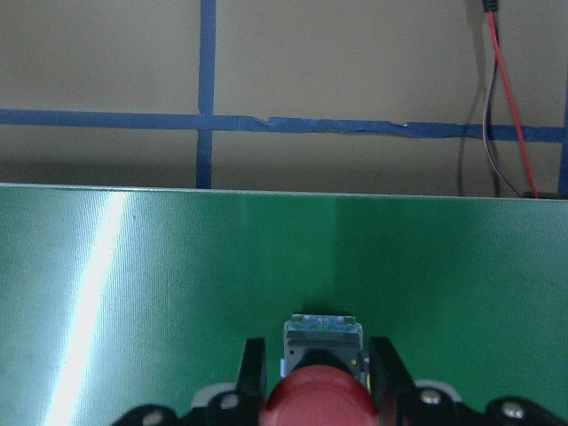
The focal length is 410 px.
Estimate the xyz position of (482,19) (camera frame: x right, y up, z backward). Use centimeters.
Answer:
(12.2, 12.1, -25.9)

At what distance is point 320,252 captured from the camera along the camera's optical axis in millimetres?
205

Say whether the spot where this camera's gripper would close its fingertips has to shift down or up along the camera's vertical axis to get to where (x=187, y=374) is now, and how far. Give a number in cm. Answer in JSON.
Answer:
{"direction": "down", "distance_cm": 2.4}

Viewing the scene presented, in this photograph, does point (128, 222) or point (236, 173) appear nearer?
point (128, 222)

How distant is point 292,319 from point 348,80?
0.510 ft

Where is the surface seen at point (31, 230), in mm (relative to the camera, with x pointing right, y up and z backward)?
(-132, -10, -209)

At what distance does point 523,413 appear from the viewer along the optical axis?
0.330 feet

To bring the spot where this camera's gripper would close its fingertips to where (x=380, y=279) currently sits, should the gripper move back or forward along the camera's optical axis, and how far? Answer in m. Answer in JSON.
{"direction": "forward", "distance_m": 0.046}

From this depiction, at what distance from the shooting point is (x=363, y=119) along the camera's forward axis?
26.7 centimetres

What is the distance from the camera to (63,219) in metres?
0.208

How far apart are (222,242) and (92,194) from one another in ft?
0.227

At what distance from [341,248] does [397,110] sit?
0.370ft

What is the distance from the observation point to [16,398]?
0.703ft

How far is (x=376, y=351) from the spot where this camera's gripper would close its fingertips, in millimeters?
27

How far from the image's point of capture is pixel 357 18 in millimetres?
262

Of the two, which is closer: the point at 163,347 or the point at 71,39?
the point at 163,347

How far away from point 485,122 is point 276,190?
14.0 cm

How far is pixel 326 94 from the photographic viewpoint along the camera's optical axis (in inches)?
10.50

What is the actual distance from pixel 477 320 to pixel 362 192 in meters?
0.105

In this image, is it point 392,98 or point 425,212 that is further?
point 392,98

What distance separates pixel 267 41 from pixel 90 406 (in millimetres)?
236

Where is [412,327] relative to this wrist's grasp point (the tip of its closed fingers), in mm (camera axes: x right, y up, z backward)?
(51, 1, -48)

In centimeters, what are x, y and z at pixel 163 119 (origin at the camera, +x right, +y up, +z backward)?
(-8.3, 6.0, -27.2)

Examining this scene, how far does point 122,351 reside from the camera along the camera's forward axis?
21.2cm

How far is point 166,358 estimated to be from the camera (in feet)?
0.694
